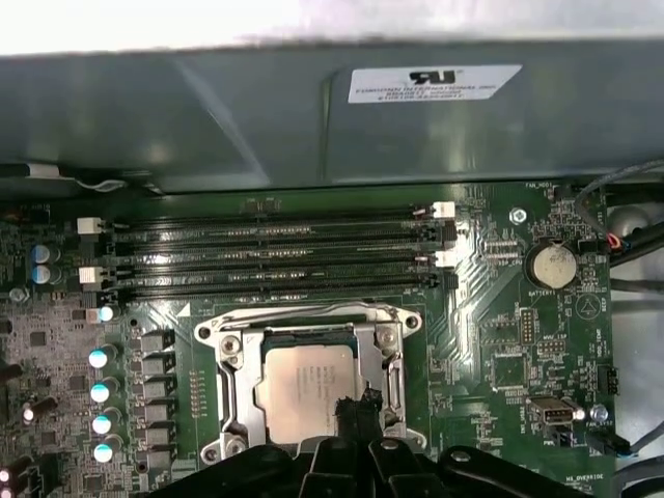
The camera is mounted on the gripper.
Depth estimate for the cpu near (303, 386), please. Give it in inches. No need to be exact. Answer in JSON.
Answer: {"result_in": 7}
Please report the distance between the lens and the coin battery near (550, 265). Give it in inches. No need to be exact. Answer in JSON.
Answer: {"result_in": 7}
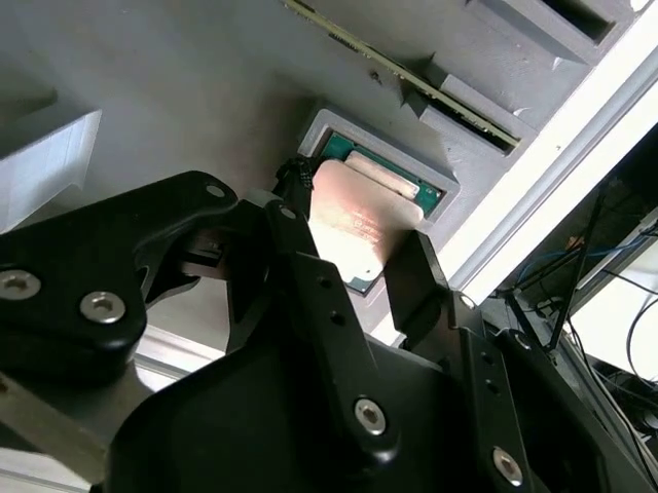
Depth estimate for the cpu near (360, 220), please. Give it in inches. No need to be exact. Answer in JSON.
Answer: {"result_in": 6}
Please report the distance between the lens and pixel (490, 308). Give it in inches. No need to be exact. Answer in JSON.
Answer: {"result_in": 49}
